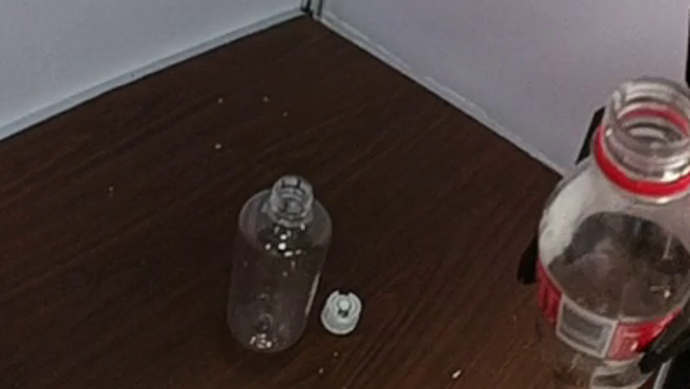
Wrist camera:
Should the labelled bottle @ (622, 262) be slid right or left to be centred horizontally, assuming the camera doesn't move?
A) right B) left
B)
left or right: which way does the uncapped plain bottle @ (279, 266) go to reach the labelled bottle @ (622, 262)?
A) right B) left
A)
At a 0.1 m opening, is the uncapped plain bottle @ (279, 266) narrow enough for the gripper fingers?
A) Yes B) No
A)
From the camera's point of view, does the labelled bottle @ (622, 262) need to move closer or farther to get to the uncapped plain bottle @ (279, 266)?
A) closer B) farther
B)
